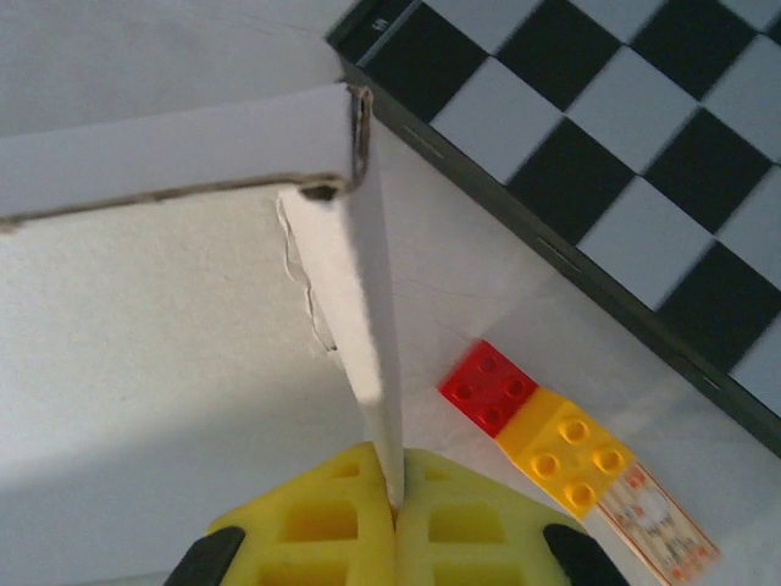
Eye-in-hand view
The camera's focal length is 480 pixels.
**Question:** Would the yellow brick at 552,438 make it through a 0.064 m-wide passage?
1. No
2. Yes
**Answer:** 2

